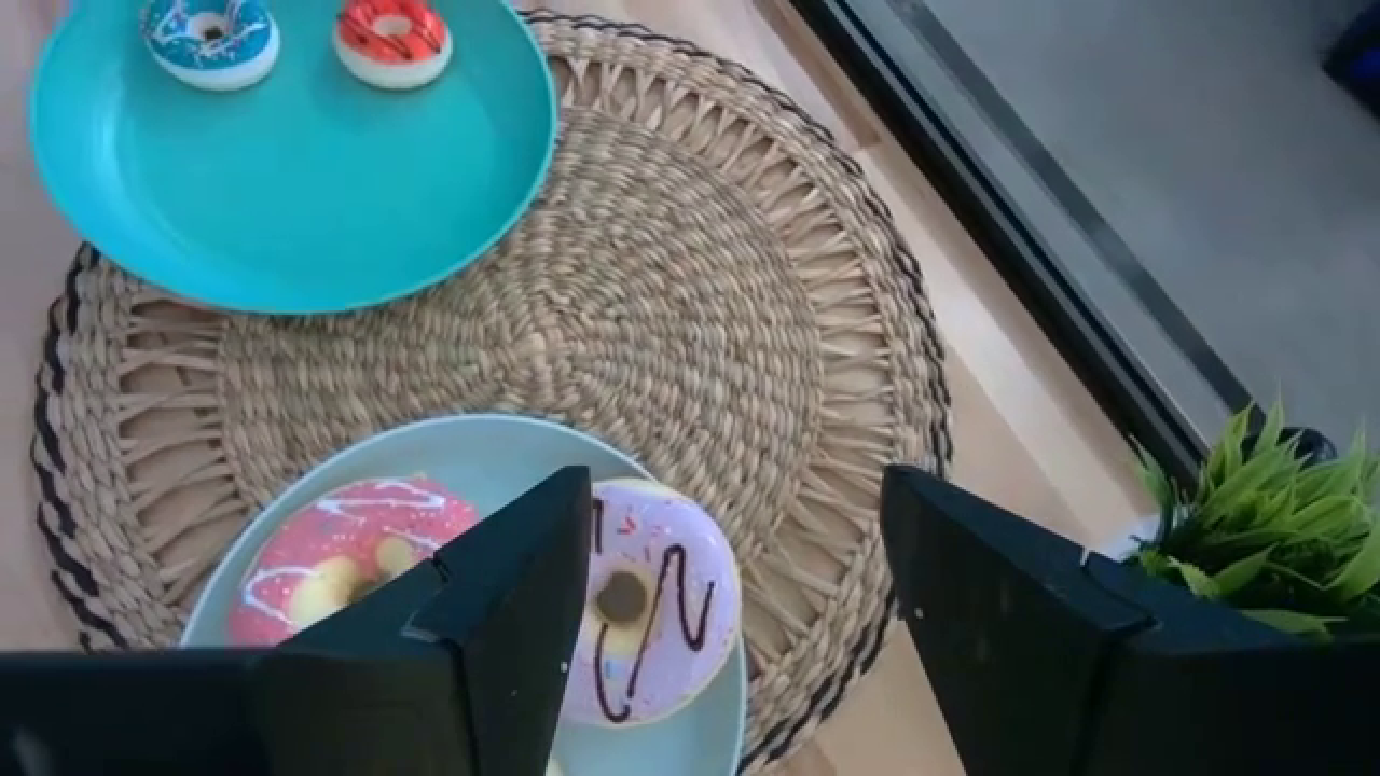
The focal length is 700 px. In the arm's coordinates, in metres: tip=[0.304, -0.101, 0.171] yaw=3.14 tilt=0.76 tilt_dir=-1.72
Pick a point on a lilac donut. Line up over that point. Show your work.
Lilac donut: pixel (645, 600)
Going straight down, the gripper lands at: (661, 592)
Error right in the picture ≈ -0.005 m
Error up in the picture ≈ -0.002 m
Picture right, in the arm's axes = (cos(yaw), sin(yaw)) = (cos(3.14), sin(3.14)) = (-1.000, 0.002)
Picture up, in the arm's axes = (-sin(yaw), cos(yaw)) = (-0.002, -1.000)
Move = error right × picture right + error up × picture up = -0.005 × (-1.000, 0.002) + (-0.002) × (-0.002, -1.000) = (0.005, 0.002) m
Goal = tip + move = (0.304, -0.101) + (0.005, 0.002) = (0.309, -0.099) m
Distance to move = √(0.005² + 0.002²) = 0.005 m
Lined up before moving (within 0.02 m)? 0.005 < 0.02, so yes
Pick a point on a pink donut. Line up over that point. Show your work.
Pink donut: pixel (346, 565)
Going straight down, the gripper lands at: (661, 592)
Error right in the picture ≈ -0.103 m
Error up in the picture ≈ 0.007 m
Picture right, in the arm's axes = (cos(yaw), sin(yaw)) = (cos(3.14), sin(3.14)) = (-1.000, 0.002)
Picture up, in the arm's axes = (-sin(yaw), cos(yaw)) = (-0.002, -1.000)
Move = error right × picture right + error up × picture up = -0.103 × (-1.000, 0.002) + 0.007 × (-0.002, -1.000) = (0.103, -0.007) m
Goal = tip + move = (0.304, -0.101) + (0.103, -0.007) = (0.407, -0.108) m
Distance to move = √(0.103² + (-0.007)²) = 0.103 m
Lined up before moving (within 0.02 m)? 0.103 ≥ 0.02, so no
